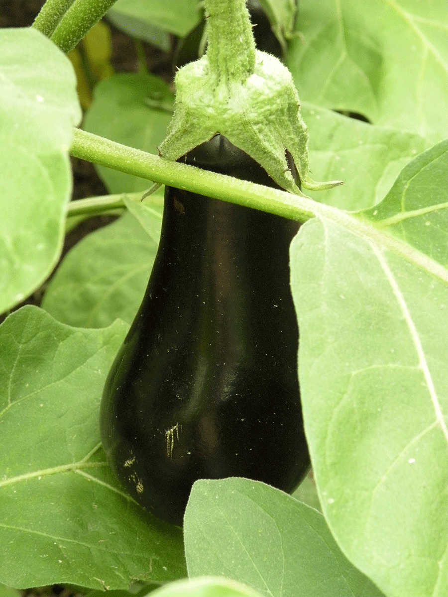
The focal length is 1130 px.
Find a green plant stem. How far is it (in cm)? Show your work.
Position in the image: (188, 177)
Edges: (73, 143), (311, 213)
Span in pixels = √((311 − 73)² + (213 − 143)²) = 248 px
Actual span ≈ 10.0 cm
Depth = focal length × actual span ÷ span in pixels = 1130 × 10.0 ÷ 248 = 45.6 cm
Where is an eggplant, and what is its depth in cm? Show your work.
Position in the image: (208, 352)
Edges: (181, 523), (238, 149)
Span in pixels = √((238 − 181)² + (523 − 149)²) = 378 px
Actual span ≈ 16.9 cm
Depth = focal length × actual span ÷ span in pixels = 1130 × 16.9 ÷ 378 = 50.5 cm
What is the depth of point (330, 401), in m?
0.421
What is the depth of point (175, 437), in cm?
51.7
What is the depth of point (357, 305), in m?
0.442
